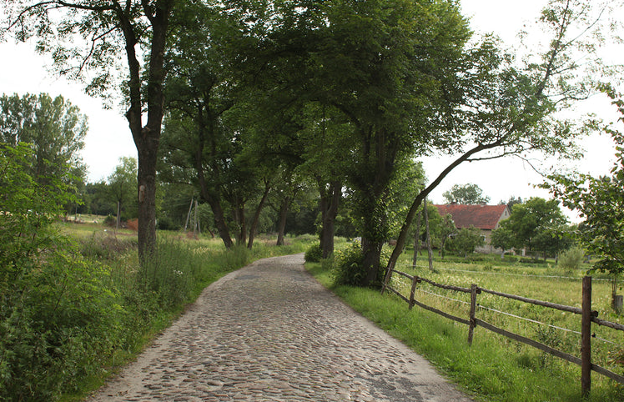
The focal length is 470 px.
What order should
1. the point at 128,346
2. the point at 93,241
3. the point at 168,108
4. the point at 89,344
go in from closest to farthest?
the point at 89,344 < the point at 128,346 < the point at 93,241 < the point at 168,108

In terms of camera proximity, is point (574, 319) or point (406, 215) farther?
point (406, 215)

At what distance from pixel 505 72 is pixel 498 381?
1058 cm

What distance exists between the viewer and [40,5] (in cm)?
1280

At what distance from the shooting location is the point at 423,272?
30.1 metres

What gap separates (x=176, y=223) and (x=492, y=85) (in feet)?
207

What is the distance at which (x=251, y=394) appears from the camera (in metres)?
5.41

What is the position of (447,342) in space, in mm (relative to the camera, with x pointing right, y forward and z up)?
(2403, 8402, -2502)

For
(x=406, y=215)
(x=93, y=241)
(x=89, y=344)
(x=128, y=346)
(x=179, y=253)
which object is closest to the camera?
(x=89, y=344)

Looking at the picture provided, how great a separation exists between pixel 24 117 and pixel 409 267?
43.0 meters

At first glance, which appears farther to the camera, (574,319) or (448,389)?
(574,319)

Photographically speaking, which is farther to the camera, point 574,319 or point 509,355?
point 574,319

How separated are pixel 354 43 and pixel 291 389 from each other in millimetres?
8952

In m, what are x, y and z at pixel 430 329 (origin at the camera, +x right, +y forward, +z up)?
(2.38, 9.51, -2.58)

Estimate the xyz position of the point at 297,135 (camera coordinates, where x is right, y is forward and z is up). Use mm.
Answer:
(-697, 22699, 3158)

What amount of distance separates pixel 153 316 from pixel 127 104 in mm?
7295

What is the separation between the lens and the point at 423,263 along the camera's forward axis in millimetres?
41714

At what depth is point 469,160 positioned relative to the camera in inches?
596

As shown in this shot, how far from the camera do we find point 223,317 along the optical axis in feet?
33.8

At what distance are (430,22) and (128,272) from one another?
9755 millimetres

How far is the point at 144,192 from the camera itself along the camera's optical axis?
12679 mm

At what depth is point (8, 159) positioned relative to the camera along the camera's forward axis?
5363mm

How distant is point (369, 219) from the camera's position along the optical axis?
52.4ft
